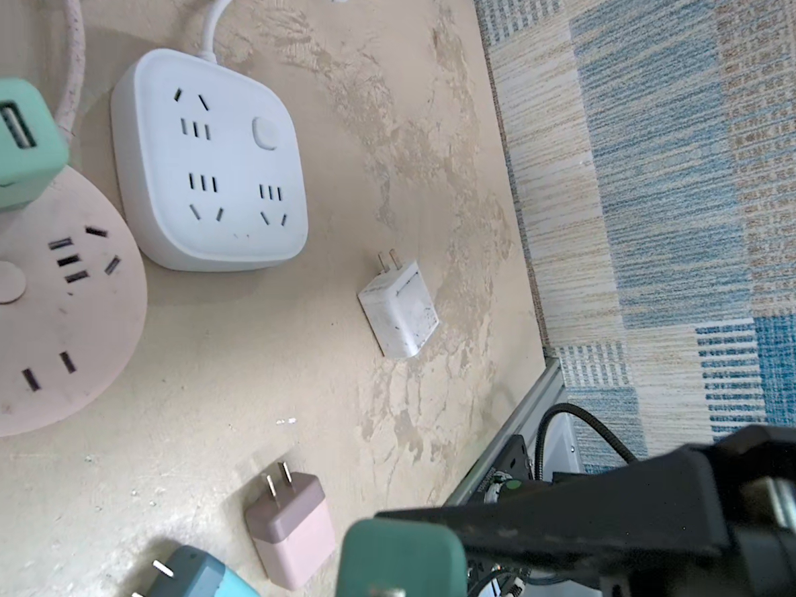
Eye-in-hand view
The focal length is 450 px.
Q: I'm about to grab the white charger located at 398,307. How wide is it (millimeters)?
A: 54
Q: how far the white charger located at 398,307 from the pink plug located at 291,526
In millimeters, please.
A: 159
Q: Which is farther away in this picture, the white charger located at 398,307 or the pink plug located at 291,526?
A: white charger
